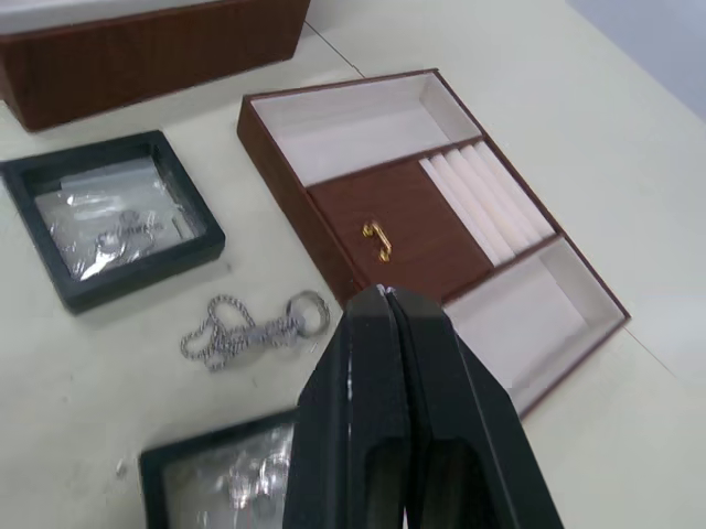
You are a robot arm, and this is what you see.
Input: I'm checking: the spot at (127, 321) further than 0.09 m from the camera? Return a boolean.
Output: True
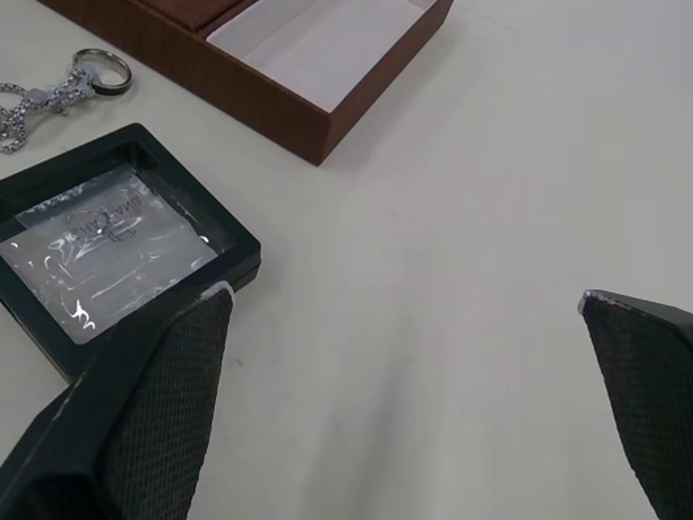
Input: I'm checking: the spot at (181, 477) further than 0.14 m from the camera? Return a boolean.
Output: False
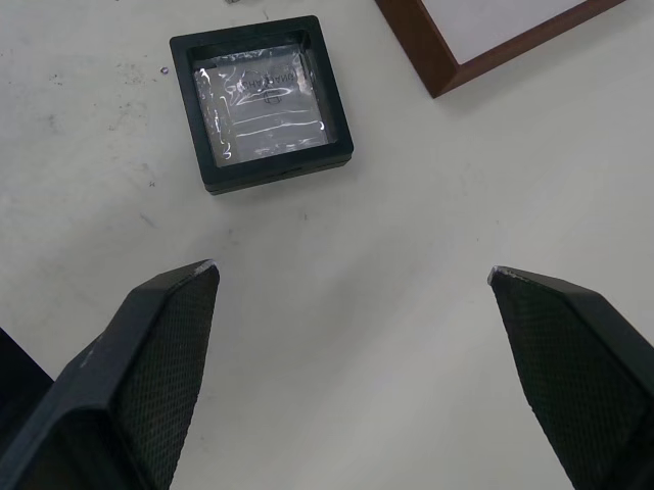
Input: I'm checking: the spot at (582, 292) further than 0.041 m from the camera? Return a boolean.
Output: True
